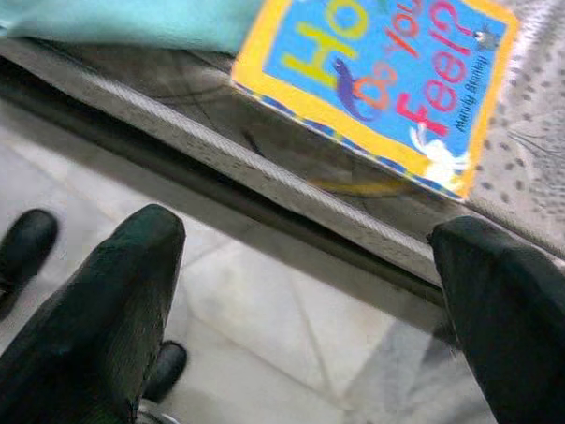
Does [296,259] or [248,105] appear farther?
[296,259]

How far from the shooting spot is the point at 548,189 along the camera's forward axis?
29.2cm

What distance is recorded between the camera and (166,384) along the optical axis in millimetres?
615

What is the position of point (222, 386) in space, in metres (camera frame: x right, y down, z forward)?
(-0.101, 0.292, 0.641)

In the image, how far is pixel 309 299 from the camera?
2.211 ft

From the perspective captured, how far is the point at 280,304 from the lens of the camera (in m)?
0.664

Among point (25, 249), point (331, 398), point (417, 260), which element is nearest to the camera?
point (417, 260)

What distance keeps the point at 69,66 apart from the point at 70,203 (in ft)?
1.303

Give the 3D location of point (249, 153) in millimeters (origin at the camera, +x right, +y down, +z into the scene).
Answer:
(-27, -48, 315)

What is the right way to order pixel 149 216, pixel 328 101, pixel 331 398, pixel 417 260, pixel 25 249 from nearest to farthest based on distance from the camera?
pixel 149 216 → pixel 328 101 → pixel 417 260 → pixel 25 249 → pixel 331 398

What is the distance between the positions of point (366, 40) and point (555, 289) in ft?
0.755

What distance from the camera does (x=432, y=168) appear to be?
0.260 meters

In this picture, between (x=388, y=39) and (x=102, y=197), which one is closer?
(x=388, y=39)

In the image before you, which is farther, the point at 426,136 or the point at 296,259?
the point at 296,259

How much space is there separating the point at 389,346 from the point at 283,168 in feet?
1.668

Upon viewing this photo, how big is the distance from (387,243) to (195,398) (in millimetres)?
464

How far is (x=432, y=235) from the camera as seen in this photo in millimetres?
106

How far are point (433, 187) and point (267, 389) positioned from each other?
20.61 inches

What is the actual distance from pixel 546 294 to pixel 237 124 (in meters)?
0.242

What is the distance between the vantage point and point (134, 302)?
0.067m

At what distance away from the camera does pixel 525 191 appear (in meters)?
0.288

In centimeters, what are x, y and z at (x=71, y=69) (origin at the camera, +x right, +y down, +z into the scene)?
(-15.8, -10.7, 28.5)

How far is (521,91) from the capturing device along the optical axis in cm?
29.1
